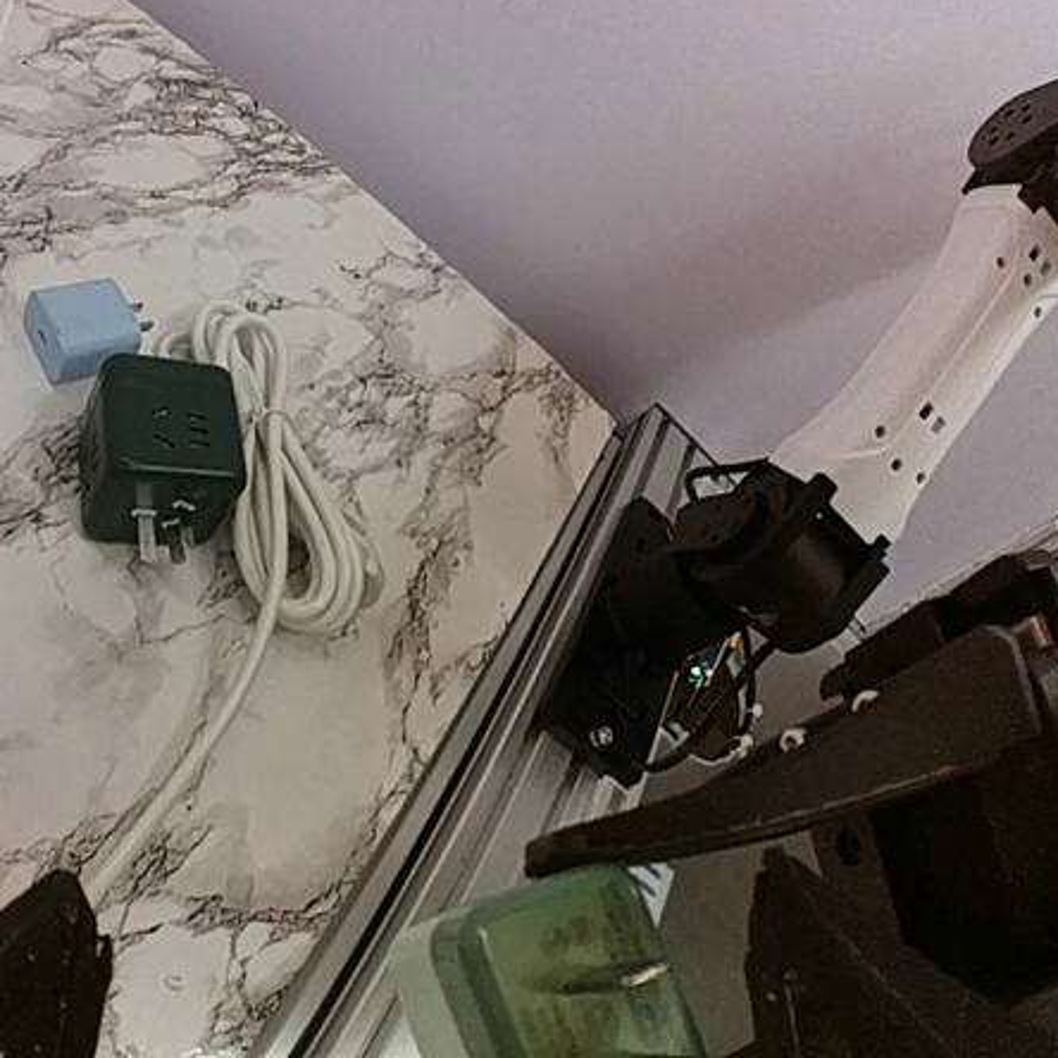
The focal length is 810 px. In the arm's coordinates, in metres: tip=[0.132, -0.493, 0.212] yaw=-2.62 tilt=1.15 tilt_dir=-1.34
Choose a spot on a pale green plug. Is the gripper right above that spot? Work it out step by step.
Pale green plug: pixel (556, 987)
Going straight down, the gripper lands at: (423, 921)
Error right in the image ≈ 0.011 m
Error up in the image ≈ -0.010 m
Image right, in the arm's axes = (cos(yaw), sin(yaw)) = (cos(-2.62), sin(-2.62)) = (-0.867, -0.498)
Image up, in the arm's axes = (-sin(yaw), cos(yaw)) = (0.498, -0.867)
Move = error right × image right + error up × image up = 0.011 × (-0.867, -0.498) + (-0.010) × (0.498, -0.867) = (-0.015, 0.003) m
New position = tip + move = (0.132, -0.493) + (-0.015, 0.003) = (0.117, -0.490) m
Distance to move = √((-0.015)² + 0.003²) = 0.015 m
Lined up (within 0.02 m)? 0.015 < 0.02, so yes
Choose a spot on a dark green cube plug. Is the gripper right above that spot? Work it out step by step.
Dark green cube plug: pixel (156, 449)
Going straight down, the gripper lands at: (423, 921)
Error right in the image ≈ -0.022 m
Error up in the image ≈ 0.174 m
Image right, in the arm's axes = (cos(yaw), sin(yaw)) = (cos(-2.62), sin(-2.62)) = (-0.867, -0.498)
Image up, in the arm's axes = (-sin(yaw), cos(yaw)) = (0.498, -0.867)
Move = error right × image right + error up × image up = -0.022 × (-0.867, -0.498) + 0.174 × (0.498, -0.867) = (0.106, -0.140) m
New position = tip + move = (0.132, -0.493) + (0.106, -0.140) = (0.238, -0.633) m
Distance to move = √(0.106² + (-0.140)²) = 0.176 m
Lined up (within 0.02 m)? 0.176 ≥ 0.02, so no
